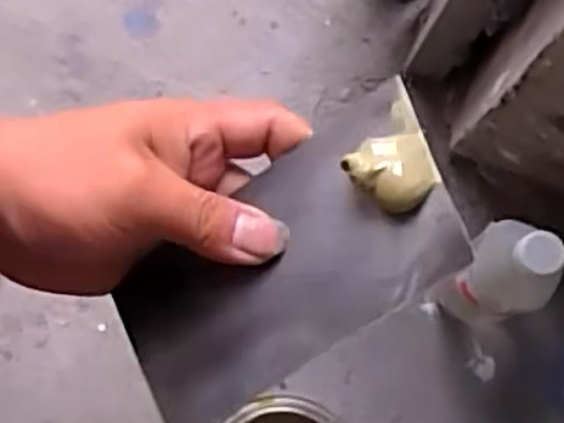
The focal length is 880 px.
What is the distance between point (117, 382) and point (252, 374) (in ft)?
1.682

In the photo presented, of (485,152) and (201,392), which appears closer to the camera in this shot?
(201,392)

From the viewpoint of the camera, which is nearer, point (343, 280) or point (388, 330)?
point (343, 280)

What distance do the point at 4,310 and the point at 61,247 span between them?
21.06 inches

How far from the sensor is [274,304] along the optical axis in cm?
31.8

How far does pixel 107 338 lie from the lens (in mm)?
801

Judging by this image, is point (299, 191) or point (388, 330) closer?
point (299, 191)

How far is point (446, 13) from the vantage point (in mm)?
776

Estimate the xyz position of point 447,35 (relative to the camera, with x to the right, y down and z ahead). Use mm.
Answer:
(146, -156, 798)

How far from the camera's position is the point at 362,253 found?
0.311 metres

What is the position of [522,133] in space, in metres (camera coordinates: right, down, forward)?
(0.202, -0.066, 0.763)

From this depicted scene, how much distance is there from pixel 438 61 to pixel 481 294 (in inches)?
9.64

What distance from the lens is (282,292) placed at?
0.318 metres

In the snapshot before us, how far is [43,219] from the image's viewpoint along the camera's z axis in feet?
0.975

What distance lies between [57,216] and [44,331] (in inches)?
21.08

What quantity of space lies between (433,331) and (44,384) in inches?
14.44

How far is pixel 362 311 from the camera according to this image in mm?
303

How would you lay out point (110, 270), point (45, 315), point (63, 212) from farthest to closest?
point (45, 315) > point (110, 270) > point (63, 212)

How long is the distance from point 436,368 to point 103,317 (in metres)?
0.317

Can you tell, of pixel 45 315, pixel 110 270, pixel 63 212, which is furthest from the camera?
pixel 45 315

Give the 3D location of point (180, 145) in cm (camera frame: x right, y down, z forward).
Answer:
(-3.7, -2.4, 32.1)

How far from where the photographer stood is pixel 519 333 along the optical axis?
81.7 cm

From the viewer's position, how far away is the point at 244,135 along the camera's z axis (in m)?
0.330
